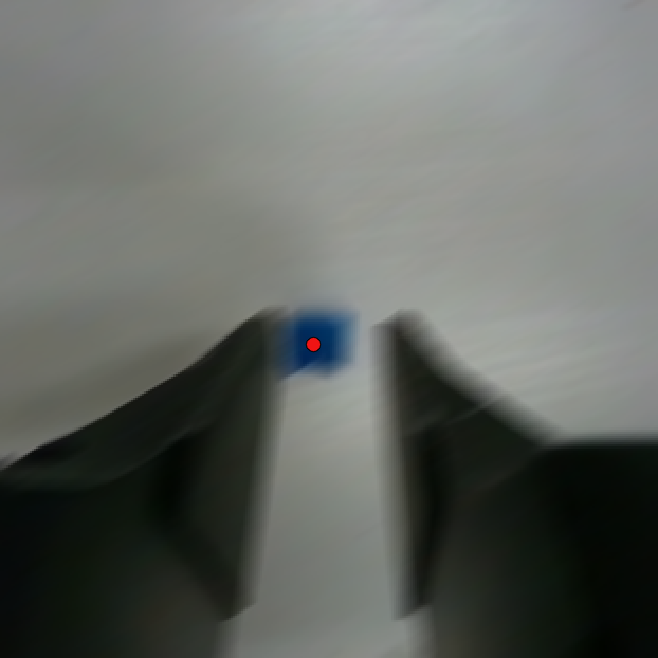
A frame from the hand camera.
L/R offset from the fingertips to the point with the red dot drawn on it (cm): 0.8 to the left
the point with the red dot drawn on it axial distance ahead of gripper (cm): 1.8
